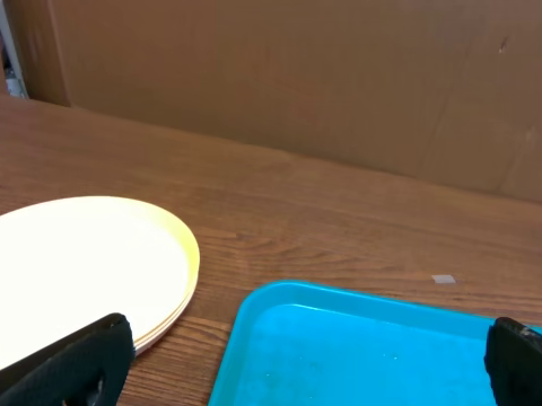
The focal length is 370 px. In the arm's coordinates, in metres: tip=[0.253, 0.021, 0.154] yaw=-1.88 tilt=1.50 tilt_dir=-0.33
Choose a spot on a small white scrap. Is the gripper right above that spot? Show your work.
Small white scrap: at (442, 280)
Where the gripper would land: below the picture
Error right in the picture ≈ 0.180 m
Error up in the picture ≈ 0.237 m
Picture right, in the arm's axes = (cos(yaw), sin(yaw)) = (cos(-1.88), sin(-1.88)) = (-0.304, -0.953)
Picture up, in the arm's axes = (-sin(yaw), cos(yaw)) = (0.953, -0.304)
Move = error right · picture right + error up · picture up = 0.180 · (-0.304, -0.953) + 0.237 · (0.953, -0.304) = (0.171, -0.244) m
Target = tip + move = (0.253, 0.021) + (0.171, -0.244) = (0.424, -0.223) m
Distance to move = √(0.171² + (-0.244)²) = 0.298 m
Lined up (within 0.02 m)? 0.298 ≥ 0.02, so no
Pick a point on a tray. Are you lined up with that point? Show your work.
Tray: at (332, 345)
Where the gripper would land: below the picture
Error right in the picture ≈ 0.052 m
Error up in the picture ≈ 0.130 m
Picture right, in the arm's axes = (cos(yaw), sin(yaw)) = (cos(-1.88), sin(-1.88)) = (-0.304, -0.953)
Picture up, in the arm's axes = (-sin(yaw), cos(yaw)) = (0.953, -0.304)
Move = error right · picture right + error up · picture up = 0.052 · (-0.304, -0.953) + 0.130 · (0.953, -0.304) = (0.108, -0.089) m
Target = tip + move = (0.253, 0.021) + (0.108, -0.089) = (0.361, -0.068) m
Distance to move = √(0.108² + (-0.089)²) = 0.140 m
Lined up (within 0.02 m)? 0.140 ≥ 0.02, so no
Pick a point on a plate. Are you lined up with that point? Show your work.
Plate: at (78, 258)
Where the gripper would land: below the picture
Error right in the picture ≈ -0.172 m
Error up in the picture ≈ 0.184 m
Picture right, in the arm's axes = (cos(yaw), sin(yaw)) = (cos(-1.88), sin(-1.88)) = (-0.304, -0.953)
Picture up, in the arm's axes = (-sin(yaw), cos(yaw)) = (0.953, -0.304)
Move = error right · picture right + error up · picture up = -0.172 · (-0.304, -0.953) + 0.184 · (0.953, -0.304) = (0.228, 0.108) m
Target = tip + move = (0.253, 0.021) + (0.228, 0.108) = (0.481, 0.129) m
Distance to move = √(0.228² + 0.108²) = 0.252 m
Lined up (within 0.02 m)? 0.252 ≥ 0.02, so no
